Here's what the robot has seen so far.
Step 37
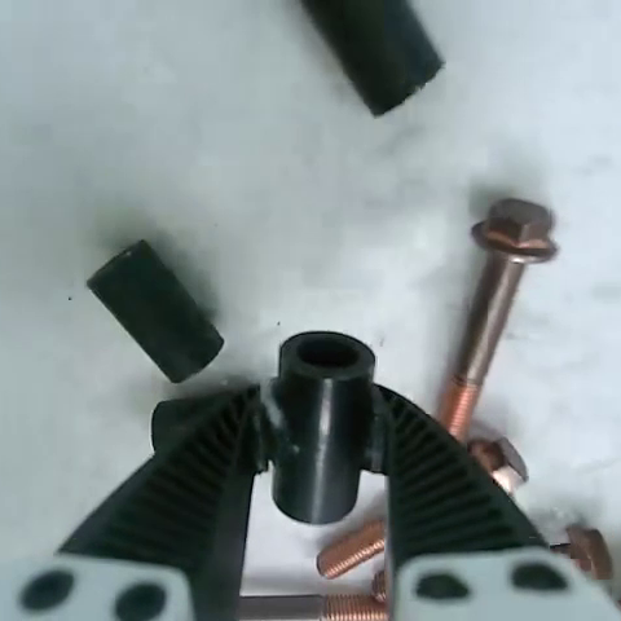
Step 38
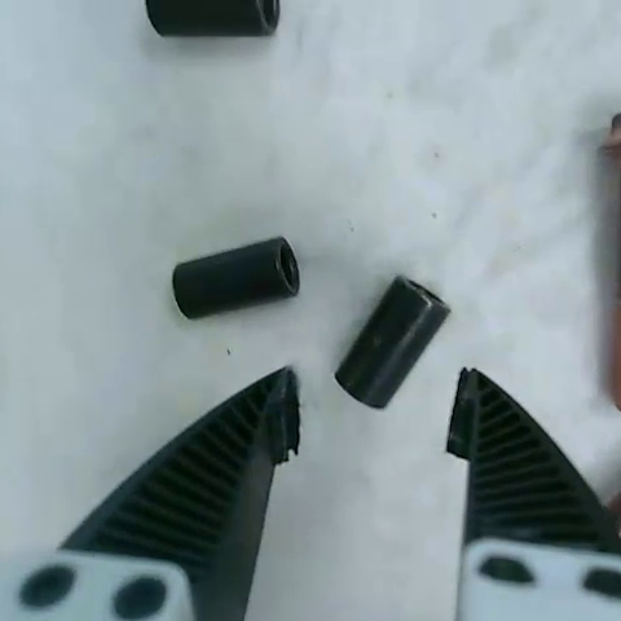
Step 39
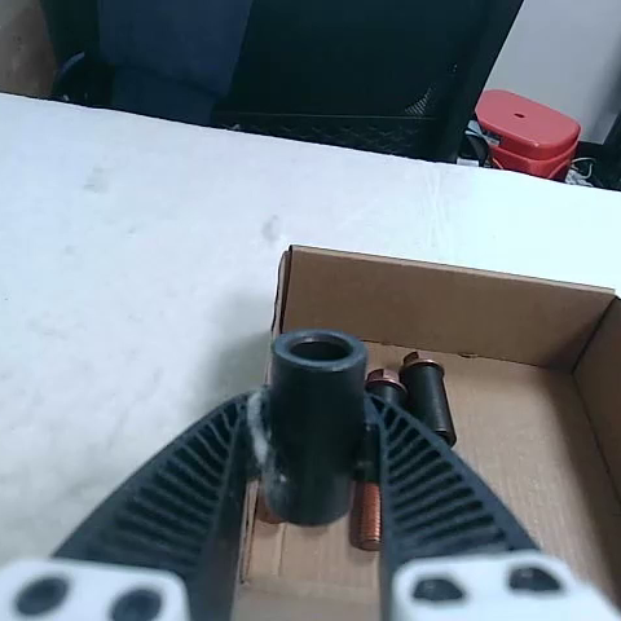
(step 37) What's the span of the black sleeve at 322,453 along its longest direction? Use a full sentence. The estimate for the length of the black sleeve at 322,453 is 42 millimetres.
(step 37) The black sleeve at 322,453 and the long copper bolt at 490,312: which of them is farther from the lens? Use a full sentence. Of the black sleeve at 322,453 and the long copper bolt at 490,312, the one sitting further away is the long copper bolt.
